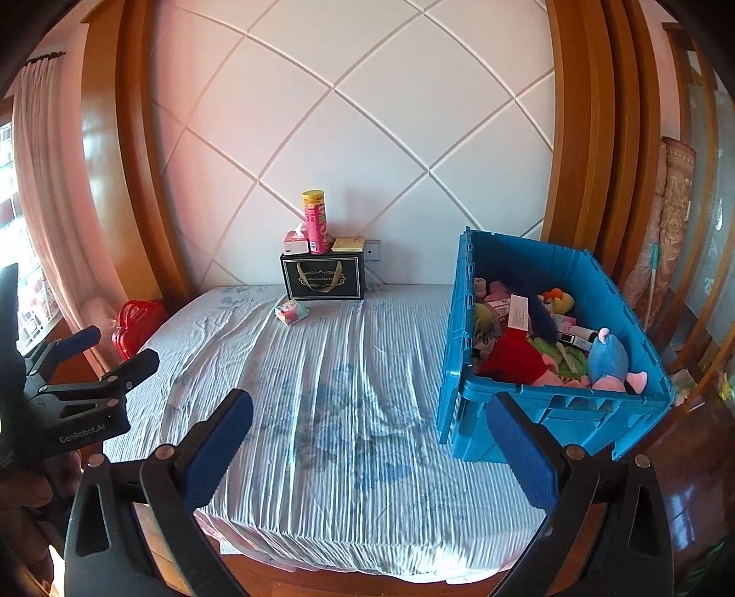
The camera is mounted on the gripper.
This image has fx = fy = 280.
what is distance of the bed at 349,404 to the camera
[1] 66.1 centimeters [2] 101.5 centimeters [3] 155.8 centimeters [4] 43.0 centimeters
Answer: [1] 66.1 centimeters
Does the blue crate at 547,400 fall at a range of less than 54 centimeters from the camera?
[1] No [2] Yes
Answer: [2] Yes
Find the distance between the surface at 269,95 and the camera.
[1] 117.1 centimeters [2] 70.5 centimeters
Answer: [2] 70.5 centimeters
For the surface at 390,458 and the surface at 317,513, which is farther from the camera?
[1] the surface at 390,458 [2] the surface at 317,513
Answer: [1] the surface at 390,458
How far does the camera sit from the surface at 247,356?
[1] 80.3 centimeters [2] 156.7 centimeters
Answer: [1] 80.3 centimeters
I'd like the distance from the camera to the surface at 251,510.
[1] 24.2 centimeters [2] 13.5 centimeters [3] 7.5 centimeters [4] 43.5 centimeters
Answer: [4] 43.5 centimeters
